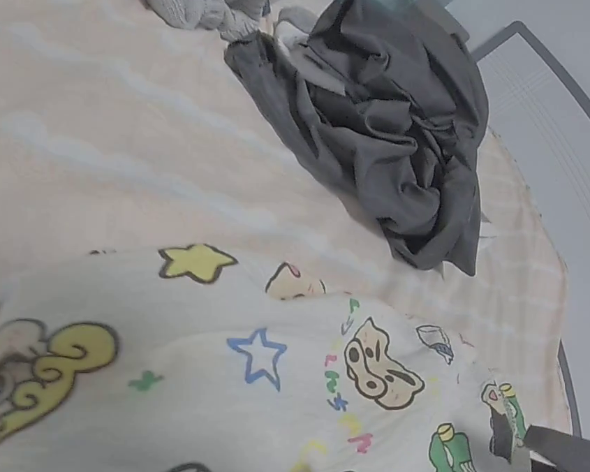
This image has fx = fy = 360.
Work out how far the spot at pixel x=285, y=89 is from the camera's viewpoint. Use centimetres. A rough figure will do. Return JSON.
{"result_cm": 32}
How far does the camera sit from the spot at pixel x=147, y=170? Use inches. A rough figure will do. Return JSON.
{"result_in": 7}
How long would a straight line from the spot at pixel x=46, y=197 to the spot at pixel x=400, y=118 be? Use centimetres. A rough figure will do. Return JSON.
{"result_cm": 29}
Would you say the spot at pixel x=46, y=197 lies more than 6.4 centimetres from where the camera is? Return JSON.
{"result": true}
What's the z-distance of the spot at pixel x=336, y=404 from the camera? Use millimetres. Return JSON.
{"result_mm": 124}
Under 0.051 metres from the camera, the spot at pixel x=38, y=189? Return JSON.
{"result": false}
